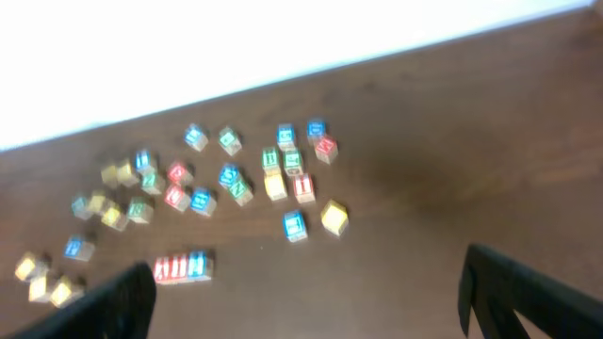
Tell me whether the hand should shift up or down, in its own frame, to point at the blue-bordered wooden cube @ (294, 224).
down
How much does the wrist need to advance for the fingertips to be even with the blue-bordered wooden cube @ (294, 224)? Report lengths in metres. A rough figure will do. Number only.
0.33
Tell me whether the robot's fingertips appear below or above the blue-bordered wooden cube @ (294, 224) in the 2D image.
below
